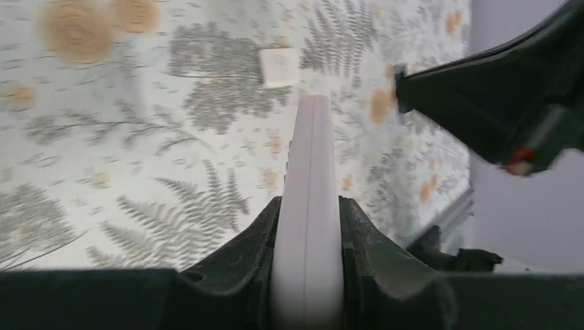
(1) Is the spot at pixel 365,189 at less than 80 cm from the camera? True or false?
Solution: True
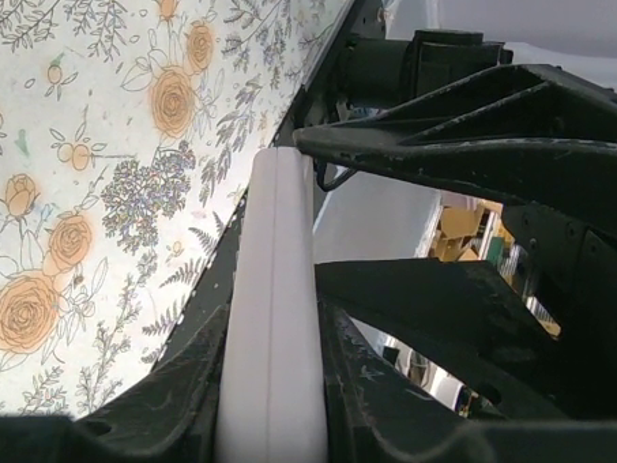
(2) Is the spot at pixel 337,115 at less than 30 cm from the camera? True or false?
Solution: False
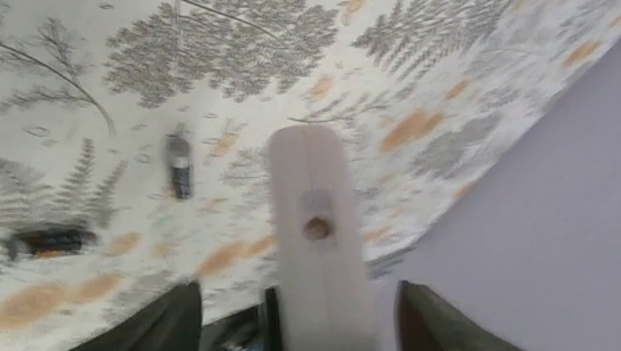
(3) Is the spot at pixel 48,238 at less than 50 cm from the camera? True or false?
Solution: True
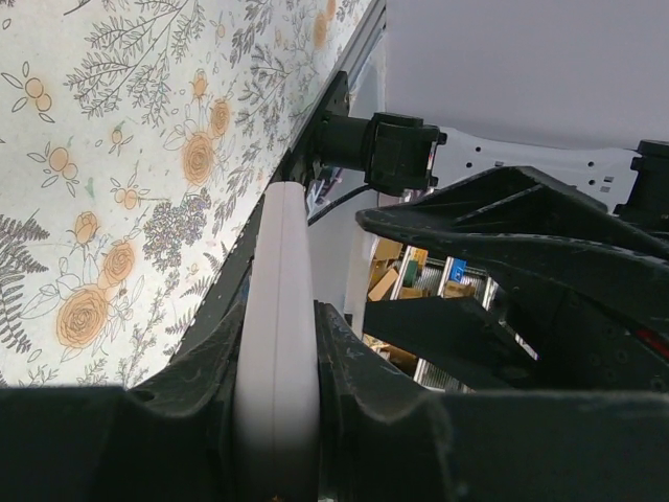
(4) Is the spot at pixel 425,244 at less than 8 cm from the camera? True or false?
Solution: False
